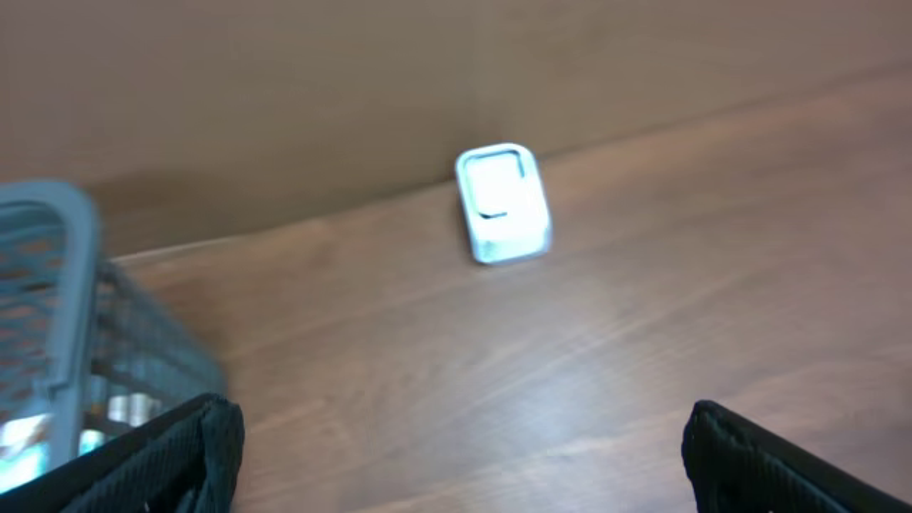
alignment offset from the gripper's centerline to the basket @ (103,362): left 24.0 cm / down 12.9 cm
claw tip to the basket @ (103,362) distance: 32.4 cm
